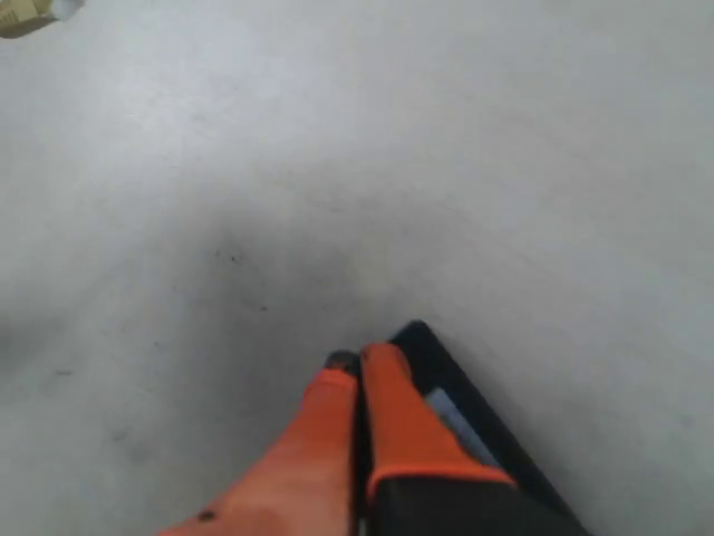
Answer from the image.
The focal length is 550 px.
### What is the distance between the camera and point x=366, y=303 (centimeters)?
The depth of point x=366, y=303 is 22 cm.

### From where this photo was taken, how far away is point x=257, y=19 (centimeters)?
Looking through the camera, point x=257, y=19 is about 26 cm away.

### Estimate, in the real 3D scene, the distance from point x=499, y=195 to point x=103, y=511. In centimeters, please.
distance from point x=499, y=195 to point x=103, y=511 is roughly 21 cm

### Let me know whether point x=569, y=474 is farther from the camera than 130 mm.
Yep.

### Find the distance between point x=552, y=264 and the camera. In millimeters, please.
Along the camera's viewing axis, point x=552, y=264 is 206 mm out.

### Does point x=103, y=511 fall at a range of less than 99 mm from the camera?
Nope.

